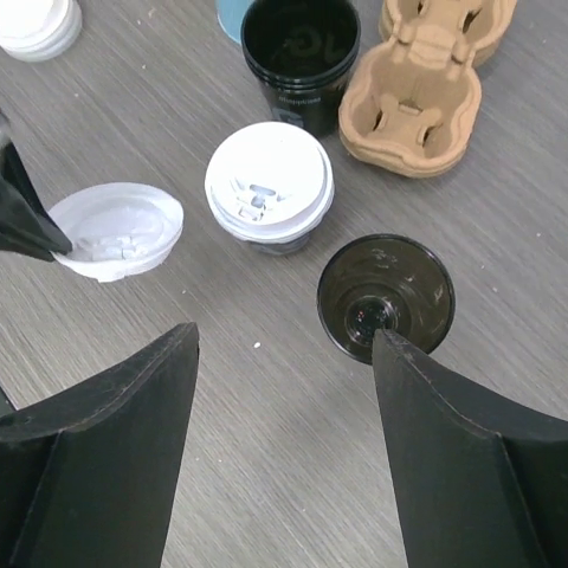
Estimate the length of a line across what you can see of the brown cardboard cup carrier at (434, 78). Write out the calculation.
True size: about 9.8 cm
Edge pixels: (365, 55), (481, 95)
Size in the image = sqrt((481 - 365)^2 + (95 - 55)^2) = 123 px
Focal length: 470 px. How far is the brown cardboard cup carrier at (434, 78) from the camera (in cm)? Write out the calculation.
Depth = focal length * true size / size in the image = 470 * 9.8 / 123 = 37.4 cm
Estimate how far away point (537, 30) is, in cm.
44.8
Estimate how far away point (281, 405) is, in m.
0.377
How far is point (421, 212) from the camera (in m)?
0.410
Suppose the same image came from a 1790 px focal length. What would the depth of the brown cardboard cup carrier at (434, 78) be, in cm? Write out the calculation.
Depth = focal length * true size / size in the image = 1790 * 9.8 / 123 = 142.6 cm
